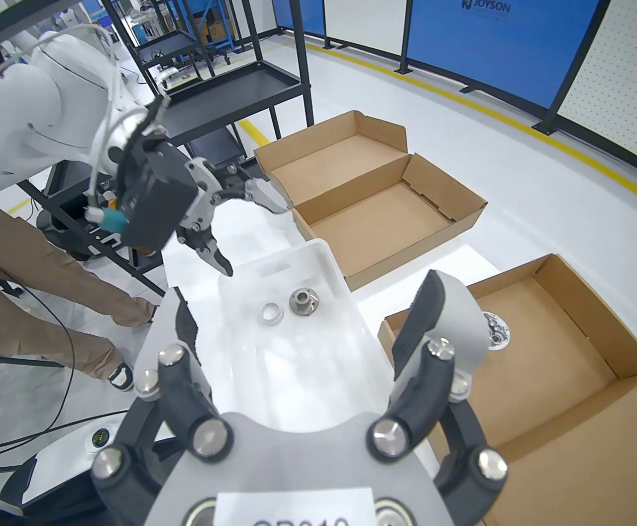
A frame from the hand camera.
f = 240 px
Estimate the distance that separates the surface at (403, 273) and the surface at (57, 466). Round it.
93 centimetres
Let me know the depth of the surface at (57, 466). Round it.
53 centimetres
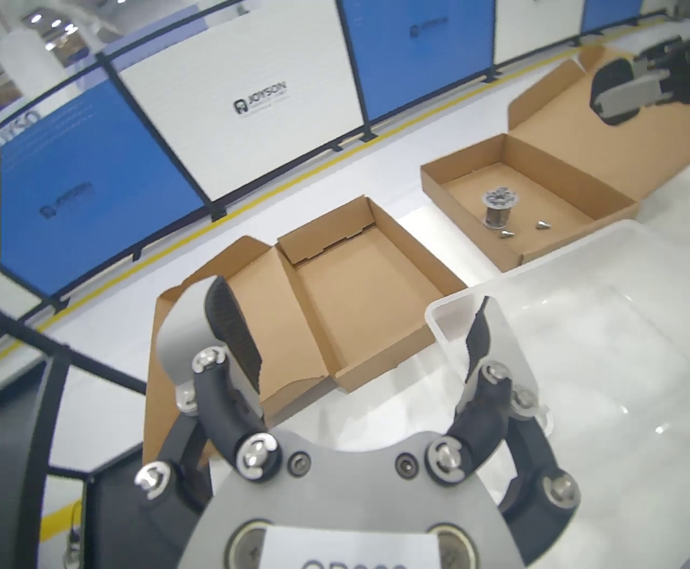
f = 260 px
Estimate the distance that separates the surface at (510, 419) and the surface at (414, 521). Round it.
5 centimetres
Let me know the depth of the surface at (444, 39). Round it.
184 centimetres
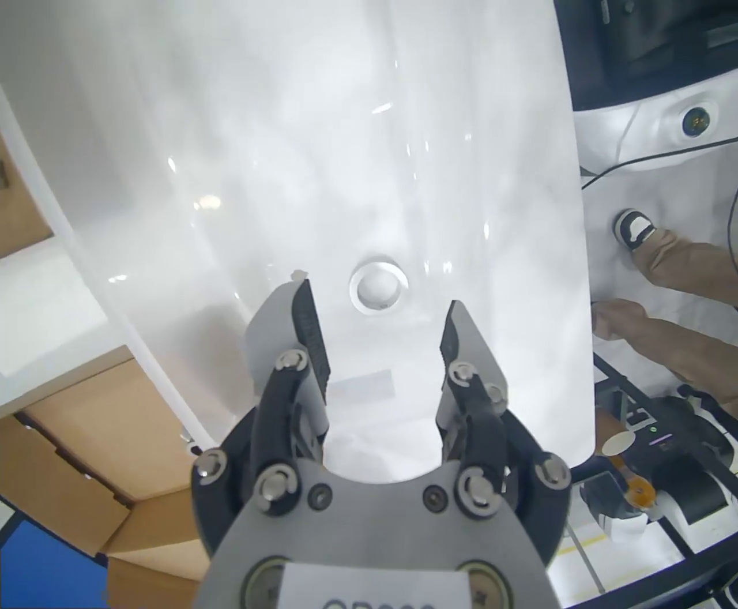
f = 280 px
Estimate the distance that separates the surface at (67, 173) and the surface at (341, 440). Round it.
33 centimetres
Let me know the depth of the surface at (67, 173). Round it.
13 centimetres
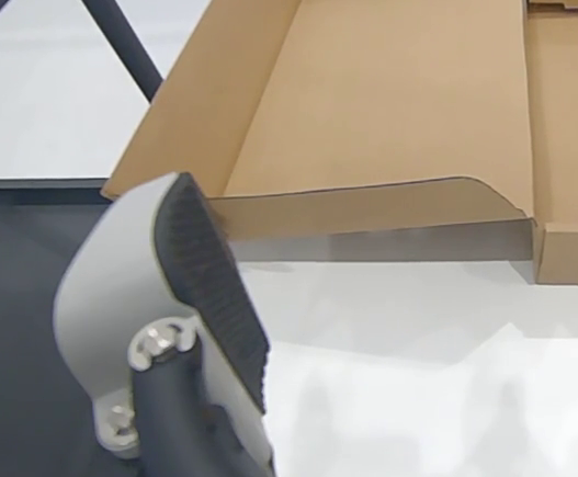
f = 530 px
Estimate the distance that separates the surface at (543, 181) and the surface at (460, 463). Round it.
20 centimetres
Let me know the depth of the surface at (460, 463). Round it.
27 centimetres
